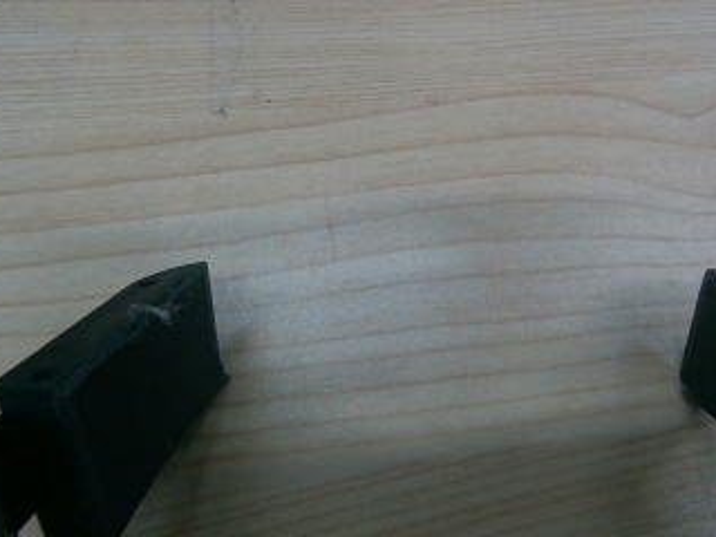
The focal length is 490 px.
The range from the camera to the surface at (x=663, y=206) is 10.9 cm.
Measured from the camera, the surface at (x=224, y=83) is 13.6 cm away.
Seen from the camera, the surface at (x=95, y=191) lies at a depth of 12.5 cm.
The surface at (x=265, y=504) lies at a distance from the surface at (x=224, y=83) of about 10.6 cm.
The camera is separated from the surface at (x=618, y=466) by 8.7 cm.
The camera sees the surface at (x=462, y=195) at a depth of 11.5 cm.
